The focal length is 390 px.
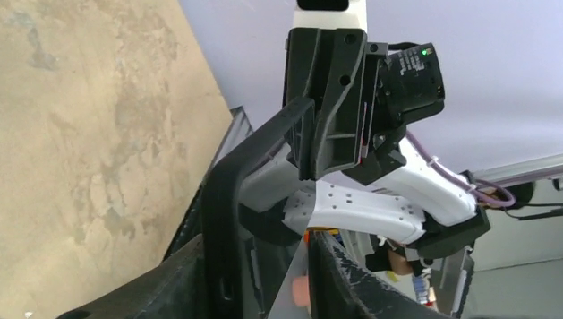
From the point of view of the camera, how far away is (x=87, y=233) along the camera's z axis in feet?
1.195

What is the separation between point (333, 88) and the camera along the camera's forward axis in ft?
0.860

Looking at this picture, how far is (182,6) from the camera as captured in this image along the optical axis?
0.702 metres

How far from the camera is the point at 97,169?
1.305 ft

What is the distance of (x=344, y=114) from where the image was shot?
0.284 metres

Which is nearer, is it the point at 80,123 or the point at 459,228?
the point at 80,123

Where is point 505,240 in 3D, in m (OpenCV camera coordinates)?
(1.855, 0.671, 3.126)

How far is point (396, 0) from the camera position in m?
0.647

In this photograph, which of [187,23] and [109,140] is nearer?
[109,140]

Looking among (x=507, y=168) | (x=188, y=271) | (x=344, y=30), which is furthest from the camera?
(x=507, y=168)

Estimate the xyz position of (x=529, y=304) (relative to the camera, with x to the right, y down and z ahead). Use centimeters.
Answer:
(196.7, 114.6, 296.2)

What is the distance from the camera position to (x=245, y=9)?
2.270 ft

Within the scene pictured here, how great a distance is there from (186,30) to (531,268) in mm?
3574

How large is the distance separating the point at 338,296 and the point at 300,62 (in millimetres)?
221

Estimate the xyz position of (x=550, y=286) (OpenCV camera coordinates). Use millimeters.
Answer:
(2174, 1021, 3014)

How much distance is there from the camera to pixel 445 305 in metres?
0.758

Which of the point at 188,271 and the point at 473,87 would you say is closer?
the point at 188,271

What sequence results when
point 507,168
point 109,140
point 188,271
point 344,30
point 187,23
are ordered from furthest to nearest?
point 507,168, point 187,23, point 109,140, point 344,30, point 188,271

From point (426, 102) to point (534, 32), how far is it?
1.470 ft

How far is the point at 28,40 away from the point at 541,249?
3.776 m

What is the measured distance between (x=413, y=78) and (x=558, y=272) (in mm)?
3624

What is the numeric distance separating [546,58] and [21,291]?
0.819 m

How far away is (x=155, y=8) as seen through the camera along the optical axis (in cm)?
58.6
